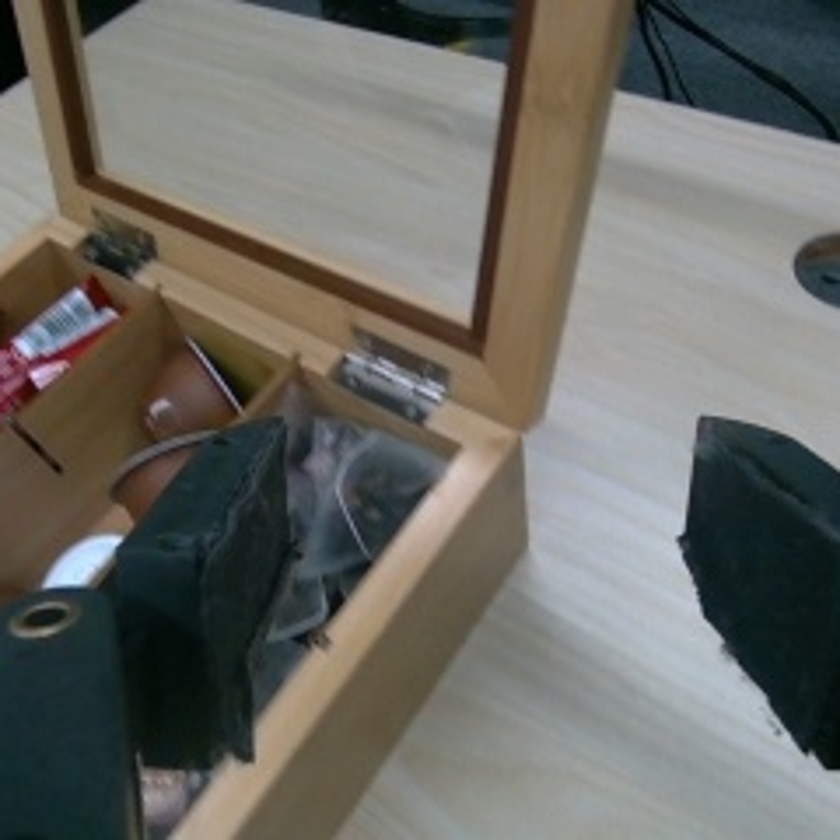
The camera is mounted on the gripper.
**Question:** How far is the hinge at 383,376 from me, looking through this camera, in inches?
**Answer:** 9.5

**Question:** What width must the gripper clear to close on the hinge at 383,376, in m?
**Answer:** 0.018

